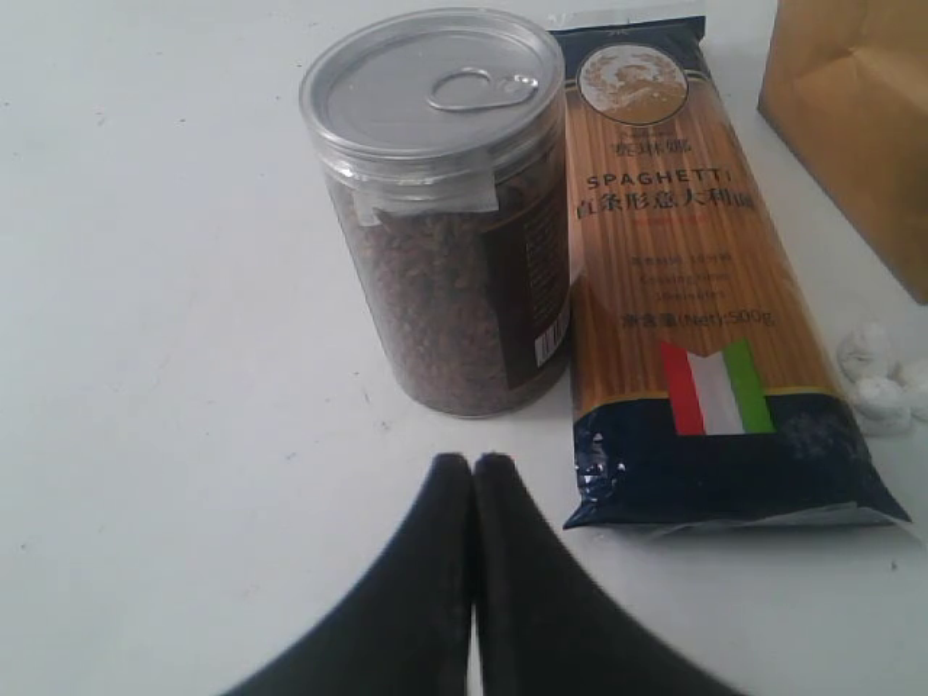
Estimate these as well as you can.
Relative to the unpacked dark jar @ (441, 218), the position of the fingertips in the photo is lower.
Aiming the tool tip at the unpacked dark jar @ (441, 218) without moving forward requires 1 cm left and 3 cm up.
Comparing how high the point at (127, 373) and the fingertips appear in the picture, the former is higher.
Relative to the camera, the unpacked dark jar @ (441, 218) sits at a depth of 19 cm.
